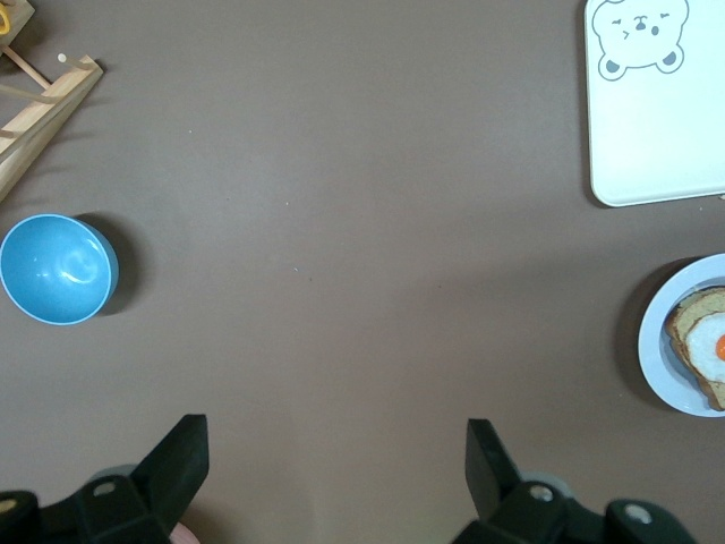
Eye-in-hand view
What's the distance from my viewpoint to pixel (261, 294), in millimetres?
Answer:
582 mm
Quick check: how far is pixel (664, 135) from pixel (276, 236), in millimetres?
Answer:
506 mm
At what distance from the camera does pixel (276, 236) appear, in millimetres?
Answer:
570 mm
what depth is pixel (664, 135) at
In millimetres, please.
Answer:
547 mm
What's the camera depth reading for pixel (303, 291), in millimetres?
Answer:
582 mm
